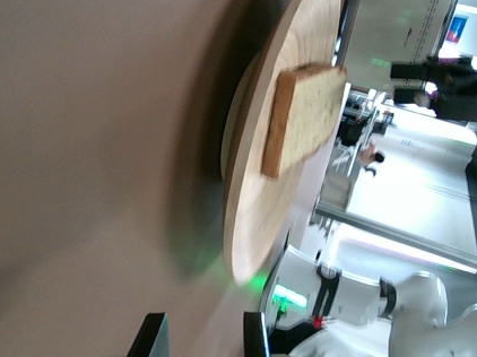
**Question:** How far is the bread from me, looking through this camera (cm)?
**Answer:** about 37.3 cm

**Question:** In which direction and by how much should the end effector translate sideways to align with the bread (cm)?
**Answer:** right by 7.5 cm

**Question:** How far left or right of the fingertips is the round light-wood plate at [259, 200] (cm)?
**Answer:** right by 3.5 cm

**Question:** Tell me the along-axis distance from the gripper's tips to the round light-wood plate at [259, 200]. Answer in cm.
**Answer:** about 27.5 cm

